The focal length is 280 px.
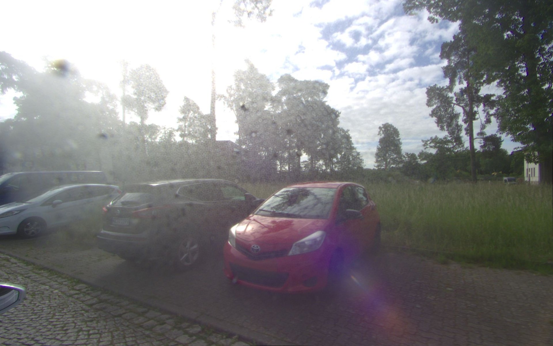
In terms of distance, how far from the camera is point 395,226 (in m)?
7.57

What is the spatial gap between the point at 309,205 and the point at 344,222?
1.67 metres

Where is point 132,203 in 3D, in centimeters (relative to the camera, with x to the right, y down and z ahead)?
(-245, 42, 481)

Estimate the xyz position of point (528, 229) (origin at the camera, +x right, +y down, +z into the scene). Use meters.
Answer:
(5.05, 0.99, 5.67)

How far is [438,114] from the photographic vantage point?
41514 mm

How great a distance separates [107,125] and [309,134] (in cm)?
4882

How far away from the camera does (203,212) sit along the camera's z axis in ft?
16.9

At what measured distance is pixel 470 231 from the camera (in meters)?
6.04

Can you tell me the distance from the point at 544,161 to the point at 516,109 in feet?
14.4

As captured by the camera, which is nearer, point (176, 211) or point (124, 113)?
point (176, 211)

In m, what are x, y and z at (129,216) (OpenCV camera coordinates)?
(-2.41, 0.60, 4.63)

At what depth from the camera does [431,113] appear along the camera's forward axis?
41282 millimetres

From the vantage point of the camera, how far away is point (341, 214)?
4.46m

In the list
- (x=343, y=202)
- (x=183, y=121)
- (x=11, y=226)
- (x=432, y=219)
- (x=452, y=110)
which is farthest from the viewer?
(x=183, y=121)

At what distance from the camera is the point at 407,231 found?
6.55 metres

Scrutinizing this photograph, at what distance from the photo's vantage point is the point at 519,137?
73.5 ft

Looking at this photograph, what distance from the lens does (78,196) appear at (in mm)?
10060

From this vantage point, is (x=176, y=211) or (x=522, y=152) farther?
(x=522, y=152)

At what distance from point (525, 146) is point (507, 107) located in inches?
211

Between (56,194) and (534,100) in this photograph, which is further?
(534,100)

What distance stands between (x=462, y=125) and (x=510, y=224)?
41.1 m

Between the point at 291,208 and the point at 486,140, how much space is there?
131 feet

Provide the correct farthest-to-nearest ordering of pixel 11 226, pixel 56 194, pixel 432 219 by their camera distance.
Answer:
1. pixel 56 194
2. pixel 11 226
3. pixel 432 219
